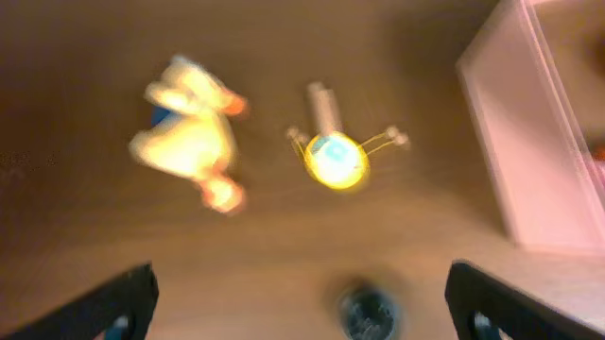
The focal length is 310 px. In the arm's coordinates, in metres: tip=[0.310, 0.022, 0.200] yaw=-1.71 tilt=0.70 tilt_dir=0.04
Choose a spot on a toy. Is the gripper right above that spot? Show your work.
Toy: pixel (185, 147)
Where the gripper would land: (332, 254)
Error right in the image: about -0.130 m
Error up in the image: about 0.094 m
Image right, in the arm's axes = (cos(yaw), sin(yaw)) = (cos(-1.71), sin(-1.71)) = (-0.139, -0.990)
Image up, in the arm's axes = (-sin(yaw), cos(yaw)) = (0.990, -0.139)
Move = error right * image right + error up * image up = -0.130 * (-0.139, -0.990) + 0.094 * (0.990, -0.139) = (0.111, 0.116) m
Goal = tip + move = (0.310, 0.022) + (0.111, 0.116) = (0.421, 0.138) m
Distance to move = sqrt(0.111^2 + 0.116^2) = 0.161 m
Lined up (within 0.02 m)? 0.161 >= 0.02, so no
